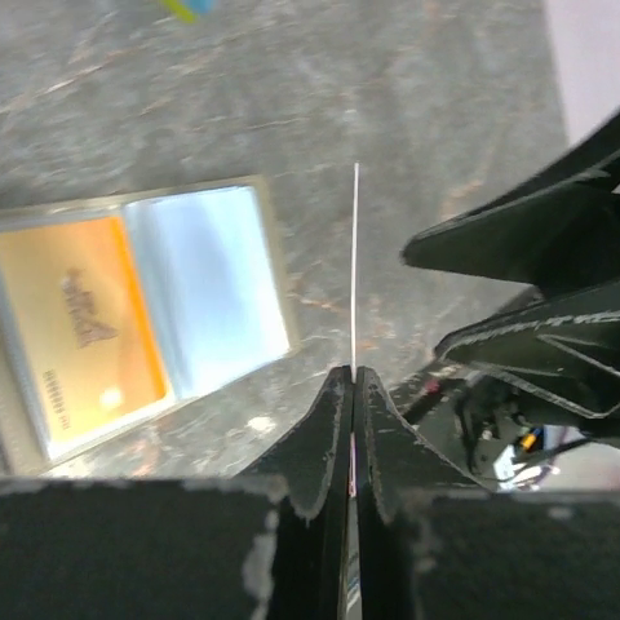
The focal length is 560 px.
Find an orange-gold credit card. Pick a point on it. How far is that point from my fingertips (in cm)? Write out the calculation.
Where the fingertips would meet: pixel (354, 381), depth ≈ 14.9 cm
Orange-gold credit card: pixel (65, 268), depth ≈ 22.9 cm
Forward = object depth − fingertip depth = 22.9 − 14.9 = 8.0 cm
Right of the fingertips ≈ -12.0 cm
Down from the fingertips ≈ -3.7 cm
Total distance = √(forward² + right² + down²) = √(8.0² + (-12.0)² + (-3.7)²) = 14.9 cm
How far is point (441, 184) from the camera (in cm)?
45.8
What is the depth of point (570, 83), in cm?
67.9
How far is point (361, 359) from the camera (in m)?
0.38
